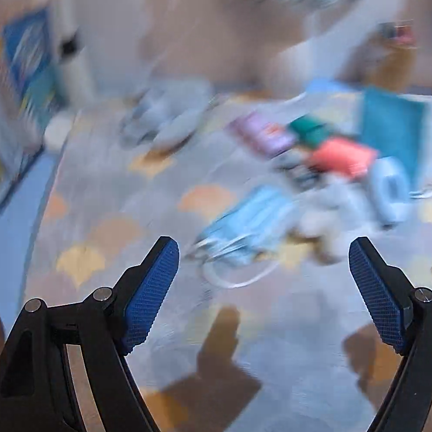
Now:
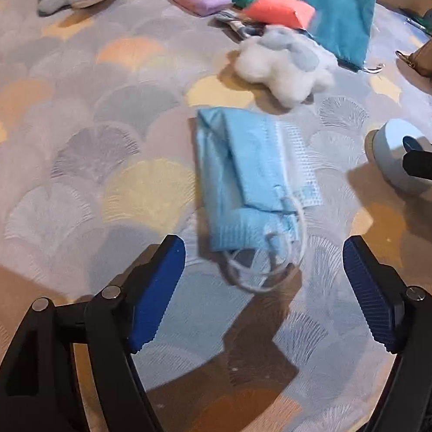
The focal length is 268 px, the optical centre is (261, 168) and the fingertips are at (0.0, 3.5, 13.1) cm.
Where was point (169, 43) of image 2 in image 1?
[239, 192]
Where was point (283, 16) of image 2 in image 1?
[338, 164]
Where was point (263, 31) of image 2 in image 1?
[321, 179]
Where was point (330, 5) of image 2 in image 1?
[385, 136]
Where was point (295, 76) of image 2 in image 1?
[341, 237]
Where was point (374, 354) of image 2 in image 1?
out of view
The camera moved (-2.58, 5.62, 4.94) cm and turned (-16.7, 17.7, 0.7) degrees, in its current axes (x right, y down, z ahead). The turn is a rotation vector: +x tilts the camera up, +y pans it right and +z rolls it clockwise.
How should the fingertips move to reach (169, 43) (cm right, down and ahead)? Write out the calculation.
In image 1: (239, 192)
Lens distortion: too large to triangulate
Depth ~ 20.4 cm
Right of the camera ~ -8.0 cm
Down from the camera ~ -10.9 cm
From the fingertips = (right, down, depth) - fingertips = (-8.0, -10.9, 20.4) - (0.0, 3.5, 13.1) = (-8.0, -14.4, 7.3) cm
Between the fingers? no
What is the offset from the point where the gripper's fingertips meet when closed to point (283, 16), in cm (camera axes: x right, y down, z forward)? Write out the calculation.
In image 1: (338, 164)
Lens distortion: too large to triangulate
Depth ~ 21.5 cm
Right of the camera ~ 2.0 cm
Down from the camera ~ -13.9 cm
From the fingertips = (right, down, depth) - fingertips = (2.0, -13.9, 21.5) - (0.0, 3.5, 13.1) = (2.0, -17.4, 8.4) cm
Between the fingers? no
